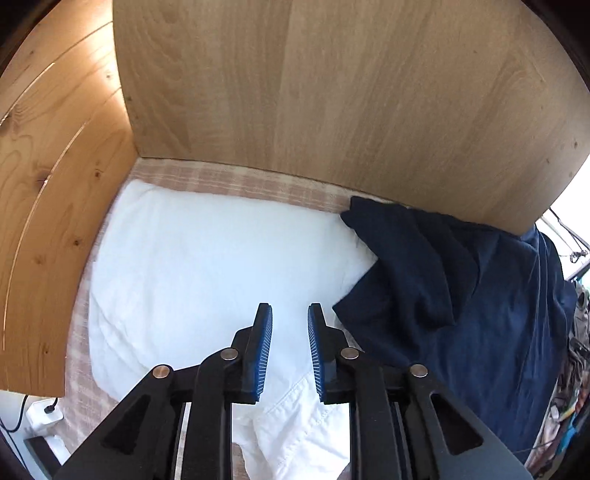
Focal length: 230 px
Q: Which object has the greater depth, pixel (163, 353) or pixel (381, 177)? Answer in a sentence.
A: Pixel (381, 177), it's more distant.
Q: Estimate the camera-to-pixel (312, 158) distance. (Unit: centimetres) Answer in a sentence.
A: Pixel (312, 158) sits about 21.5 centimeters away.
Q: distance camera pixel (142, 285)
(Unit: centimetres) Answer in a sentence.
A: It's about 14.3 centimeters away.
